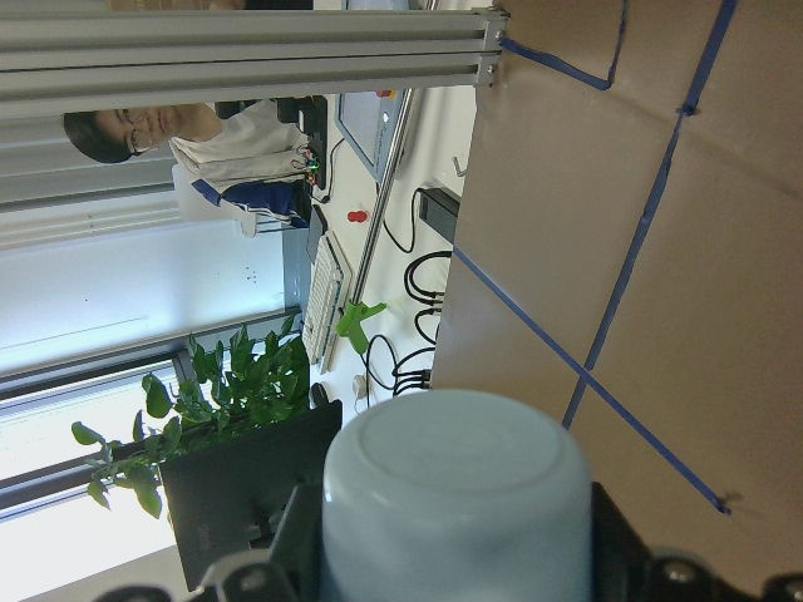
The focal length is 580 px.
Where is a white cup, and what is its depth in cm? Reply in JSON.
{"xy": [458, 489], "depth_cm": 11.1}
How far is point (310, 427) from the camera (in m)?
1.027
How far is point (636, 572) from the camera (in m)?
0.113
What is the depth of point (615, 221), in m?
0.479
